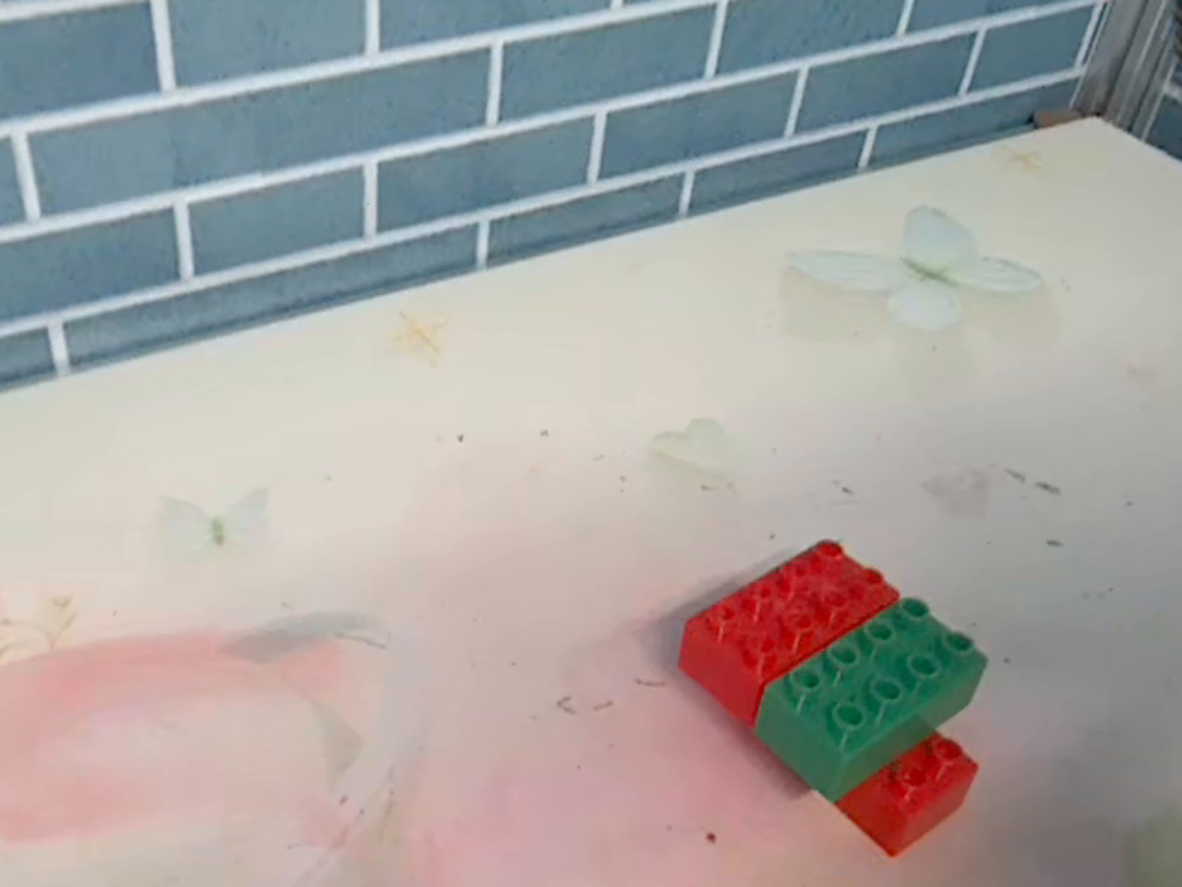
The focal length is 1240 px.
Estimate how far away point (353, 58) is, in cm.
52.2
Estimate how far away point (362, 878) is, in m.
0.355
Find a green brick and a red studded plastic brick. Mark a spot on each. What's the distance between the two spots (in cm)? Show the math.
Green brick: pixel (895, 679), depth ≈ 35.5 cm
Red studded plastic brick: pixel (821, 594), depth ≈ 37.8 cm
Gap across the image ≈ 2.6 cm
Depth gap = 37.8 - 35.5 = 2.3 cm
Distance = sqrt(gap across the image^2 + depth gap^2) = sqrt(2.6^2 + 2.3^2) = 3.5 cm
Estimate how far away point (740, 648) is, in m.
0.372
